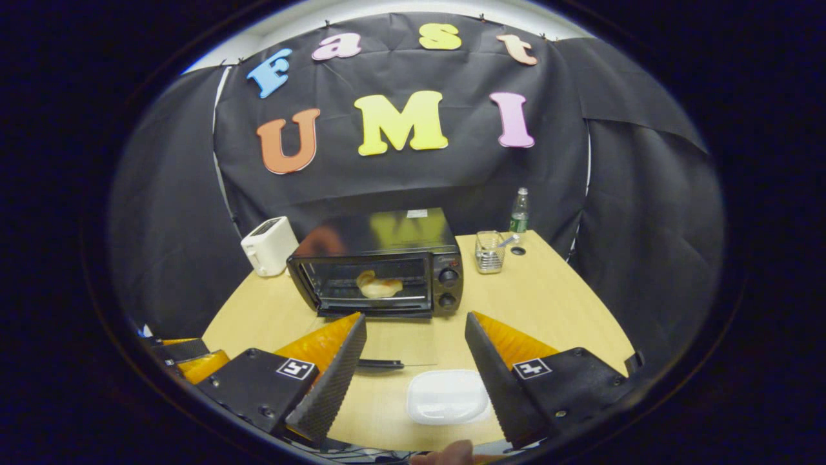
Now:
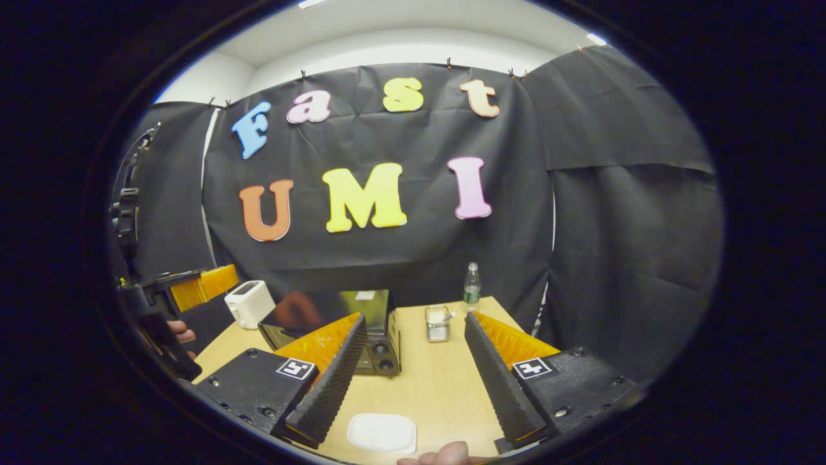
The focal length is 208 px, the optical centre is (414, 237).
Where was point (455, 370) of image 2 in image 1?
[517, 301]
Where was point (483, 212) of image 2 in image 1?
[526, 143]
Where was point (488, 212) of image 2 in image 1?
[531, 143]
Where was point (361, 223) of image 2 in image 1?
[398, 146]
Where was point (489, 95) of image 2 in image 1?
[526, 48]
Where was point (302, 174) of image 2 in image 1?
[330, 103]
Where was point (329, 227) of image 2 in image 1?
[361, 151]
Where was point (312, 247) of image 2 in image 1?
[341, 173]
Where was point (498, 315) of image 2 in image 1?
[539, 249]
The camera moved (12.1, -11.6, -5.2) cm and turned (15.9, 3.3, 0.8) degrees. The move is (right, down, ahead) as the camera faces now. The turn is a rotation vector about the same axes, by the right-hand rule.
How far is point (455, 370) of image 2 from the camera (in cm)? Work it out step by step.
Same point in image 1: (517, 301)
Lens distortion: too large to triangulate
Depth by eye ~ 44.5 cm
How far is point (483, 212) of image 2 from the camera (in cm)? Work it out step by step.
Same point in image 1: (526, 143)
Lens distortion: too large to triangulate
Depth by eye ~ 93.2 cm
